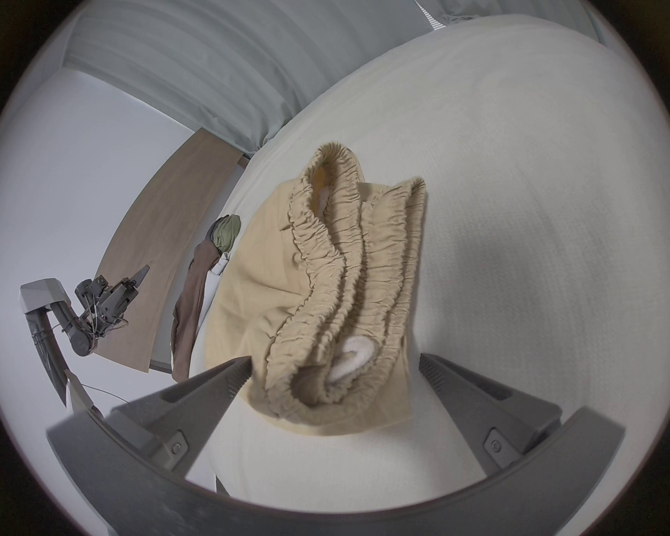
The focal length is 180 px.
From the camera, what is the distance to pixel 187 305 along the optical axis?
0.414 meters

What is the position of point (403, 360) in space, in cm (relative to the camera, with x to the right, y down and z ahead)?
(3.5, 4.6, 8.2)

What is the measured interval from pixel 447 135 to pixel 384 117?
121 millimetres

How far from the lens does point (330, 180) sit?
11.1cm

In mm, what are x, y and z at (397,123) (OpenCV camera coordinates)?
(71, -163, 163)

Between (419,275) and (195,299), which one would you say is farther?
(195,299)

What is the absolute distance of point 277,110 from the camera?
2.821ft

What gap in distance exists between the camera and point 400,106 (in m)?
0.176

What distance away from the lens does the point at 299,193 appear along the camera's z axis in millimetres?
99

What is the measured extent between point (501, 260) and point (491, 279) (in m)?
0.011

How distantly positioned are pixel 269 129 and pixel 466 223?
138.3cm

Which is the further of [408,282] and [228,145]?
[228,145]

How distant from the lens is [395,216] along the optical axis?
0.090 meters

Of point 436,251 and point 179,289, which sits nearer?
point 436,251

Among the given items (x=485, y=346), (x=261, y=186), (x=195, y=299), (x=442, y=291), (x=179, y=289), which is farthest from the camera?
(x=179, y=289)

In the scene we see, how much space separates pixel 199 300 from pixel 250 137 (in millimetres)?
1222

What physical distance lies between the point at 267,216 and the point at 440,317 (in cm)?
18.7

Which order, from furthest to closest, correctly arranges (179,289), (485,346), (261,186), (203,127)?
(203,127), (179,289), (261,186), (485,346)

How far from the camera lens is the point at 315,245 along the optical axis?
0.324ft

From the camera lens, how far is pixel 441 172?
107 millimetres

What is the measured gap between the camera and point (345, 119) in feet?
0.906

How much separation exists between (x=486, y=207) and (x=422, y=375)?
0.315ft

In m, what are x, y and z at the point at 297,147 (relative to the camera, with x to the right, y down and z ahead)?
(-0.095, -0.310, 0.406)
